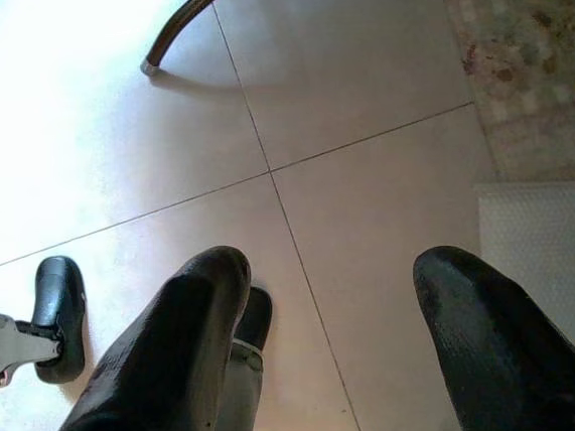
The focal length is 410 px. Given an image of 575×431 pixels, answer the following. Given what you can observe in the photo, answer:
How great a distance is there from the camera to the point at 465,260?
85 mm

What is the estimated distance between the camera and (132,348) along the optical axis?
0.205 feet

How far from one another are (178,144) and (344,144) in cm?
26.8

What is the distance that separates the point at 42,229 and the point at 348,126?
1.709ft

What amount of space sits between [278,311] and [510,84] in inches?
21.32

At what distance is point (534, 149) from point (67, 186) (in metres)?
0.769

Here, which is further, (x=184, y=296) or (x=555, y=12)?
(x=555, y=12)

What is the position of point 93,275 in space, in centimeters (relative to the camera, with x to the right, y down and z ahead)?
(-31.1, 9.6, 65.0)

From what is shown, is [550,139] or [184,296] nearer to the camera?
[184,296]

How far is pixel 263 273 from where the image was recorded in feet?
2.131

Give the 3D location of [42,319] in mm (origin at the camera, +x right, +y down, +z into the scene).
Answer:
(-369, 157, 612)

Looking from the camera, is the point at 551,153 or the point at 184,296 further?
the point at 551,153

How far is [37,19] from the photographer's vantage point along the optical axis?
0.672 m

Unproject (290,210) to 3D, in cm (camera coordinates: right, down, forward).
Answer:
(0.5, -0.7, 65.1)

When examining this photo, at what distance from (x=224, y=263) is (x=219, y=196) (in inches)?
22.57

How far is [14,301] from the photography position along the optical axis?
652mm

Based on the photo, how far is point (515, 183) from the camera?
655 mm

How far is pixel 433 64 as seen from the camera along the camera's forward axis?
26.15 inches

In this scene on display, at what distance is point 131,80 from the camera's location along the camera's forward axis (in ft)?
2.169

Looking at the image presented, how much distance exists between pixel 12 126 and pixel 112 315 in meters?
0.349

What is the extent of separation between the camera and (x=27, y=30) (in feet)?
2.204
